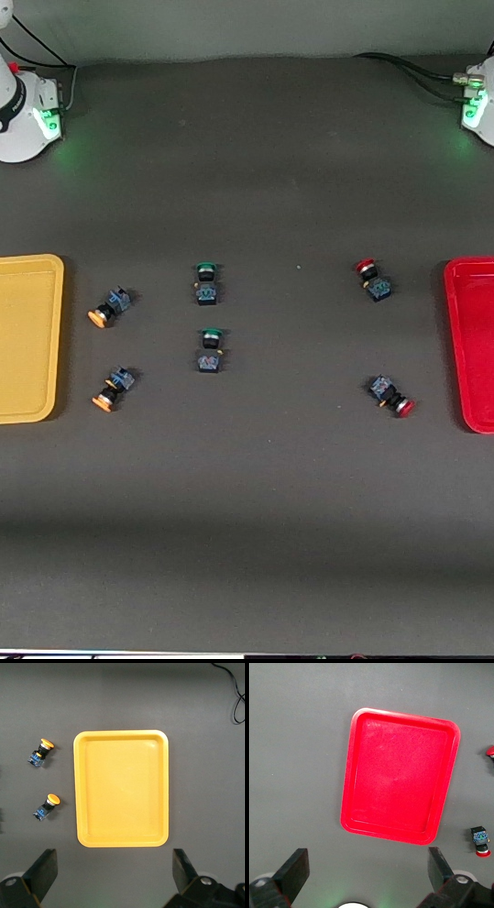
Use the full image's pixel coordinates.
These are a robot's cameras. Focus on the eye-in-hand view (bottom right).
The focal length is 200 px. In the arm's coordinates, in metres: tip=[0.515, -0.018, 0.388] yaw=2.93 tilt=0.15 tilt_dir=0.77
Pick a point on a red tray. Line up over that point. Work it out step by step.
Red tray: at (398, 776)
Where the gripper would land: (389, 776)
Error right in the picture: about 0.025 m
Error up in the picture: about 0.000 m
Picture right, in the arm's axes = (cos(yaw), sin(yaw)) = (cos(2.93), sin(2.93)) = (-0.978, 0.210)
Picture up, in the arm's axes = (-sin(yaw), cos(yaw)) = (-0.210, -0.978)
Move = error right * picture right + error up * picture up = 0.025 * (-0.978, 0.210) + 0.000 * (-0.210, -0.978) = (-0.024, 0.005) m
New position = tip + move = (0.515, -0.018) + (-0.024, 0.005) = (0.491, -0.013) m
Length of the move = sqrt((-0.024)^2 + 0.005^2) = 0.025 m
Lined up before moving (within 0.02 m)? 0.025 >= 0.02, so no
